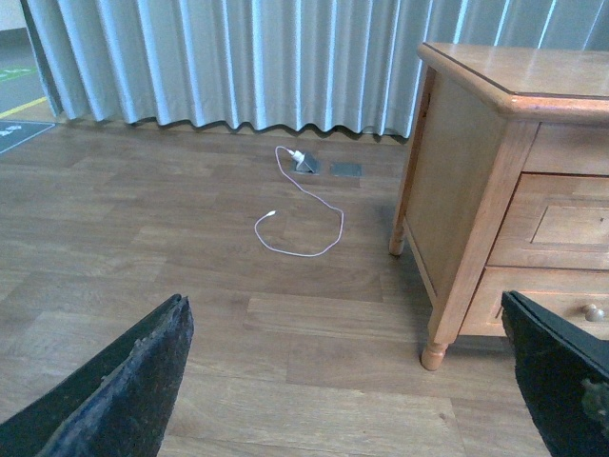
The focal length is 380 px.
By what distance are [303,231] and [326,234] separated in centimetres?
7.0

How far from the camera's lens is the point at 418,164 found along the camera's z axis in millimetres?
822

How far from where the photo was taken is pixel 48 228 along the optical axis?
108.5 cm

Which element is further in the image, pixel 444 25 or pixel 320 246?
pixel 444 25

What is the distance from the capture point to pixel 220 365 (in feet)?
2.353

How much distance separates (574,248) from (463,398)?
31.7cm

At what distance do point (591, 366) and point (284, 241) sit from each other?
1004mm

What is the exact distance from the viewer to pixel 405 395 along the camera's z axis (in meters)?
0.670

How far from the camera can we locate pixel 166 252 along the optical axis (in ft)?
3.309

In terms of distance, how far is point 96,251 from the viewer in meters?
1.003

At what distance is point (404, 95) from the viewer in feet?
5.498

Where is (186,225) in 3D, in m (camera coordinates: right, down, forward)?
(-0.346, -0.025, 1.122)

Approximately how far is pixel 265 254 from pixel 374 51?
107.5 cm

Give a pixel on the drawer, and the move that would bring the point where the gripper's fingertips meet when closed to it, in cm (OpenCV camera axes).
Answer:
(560, 223), offset (33.7, -3.2, 40.7)

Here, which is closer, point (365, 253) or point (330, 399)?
point (330, 399)

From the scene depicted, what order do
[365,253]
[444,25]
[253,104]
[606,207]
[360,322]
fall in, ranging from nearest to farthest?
[606,207], [360,322], [365,253], [444,25], [253,104]

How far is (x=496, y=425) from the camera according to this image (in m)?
0.626

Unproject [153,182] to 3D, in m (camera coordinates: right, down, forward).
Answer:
(-0.537, -0.183, 1.352)
